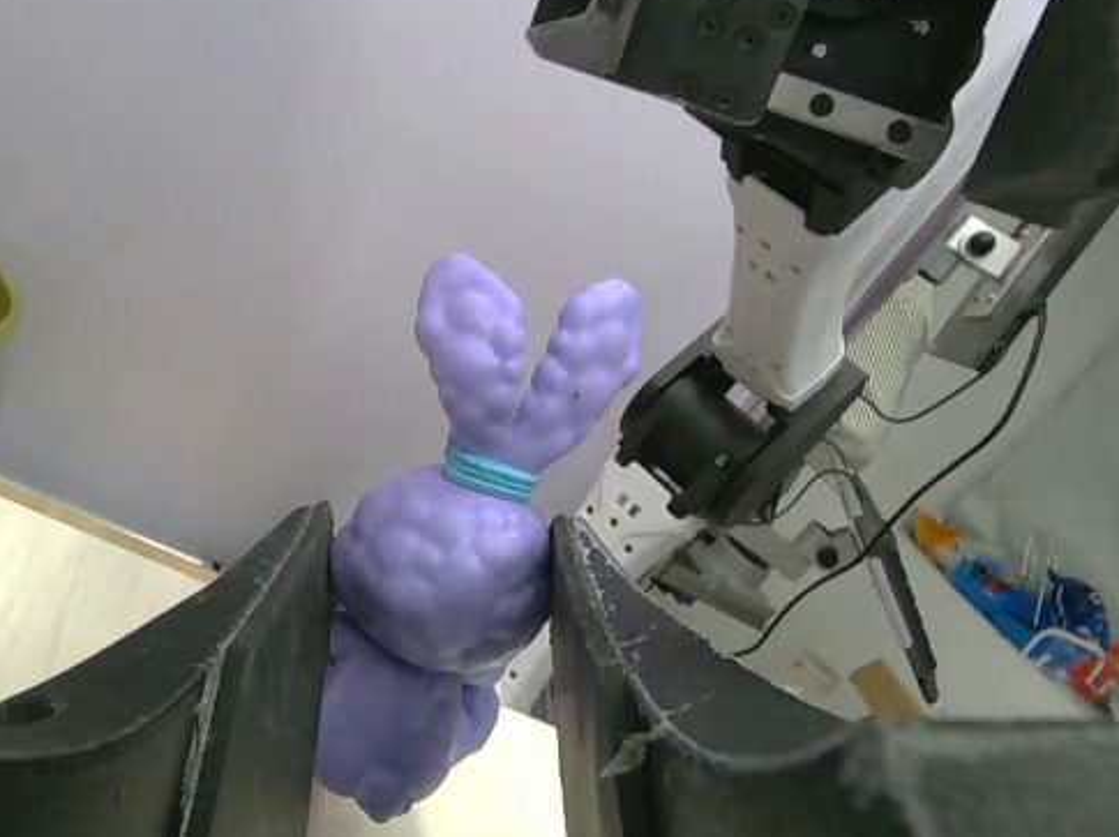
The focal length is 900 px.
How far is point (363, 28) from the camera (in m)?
0.678
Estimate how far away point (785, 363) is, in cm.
49.2
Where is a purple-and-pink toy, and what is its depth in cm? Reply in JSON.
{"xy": [441, 556], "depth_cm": 13.1}
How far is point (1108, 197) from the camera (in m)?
0.147
